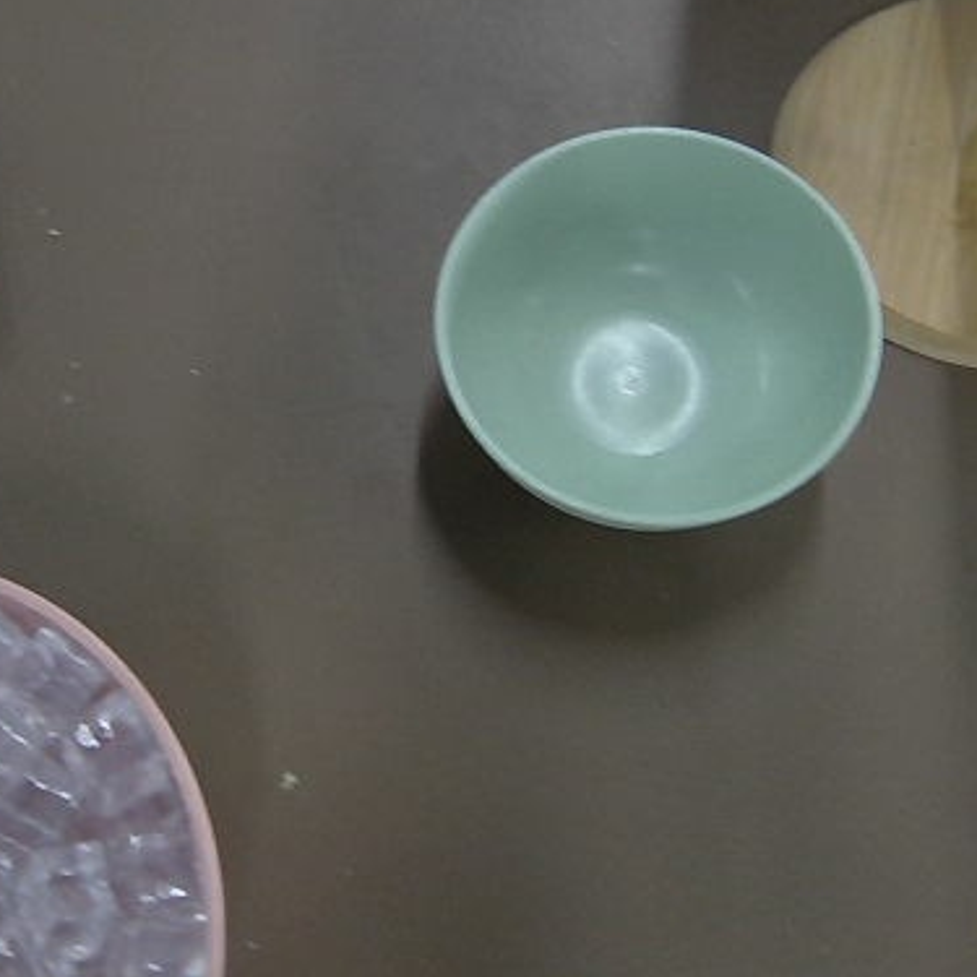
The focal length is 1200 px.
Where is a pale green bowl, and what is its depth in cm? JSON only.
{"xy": [660, 319], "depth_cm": 41.8}
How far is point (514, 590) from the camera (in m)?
0.399
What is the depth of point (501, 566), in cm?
40.2
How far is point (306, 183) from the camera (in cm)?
45.4
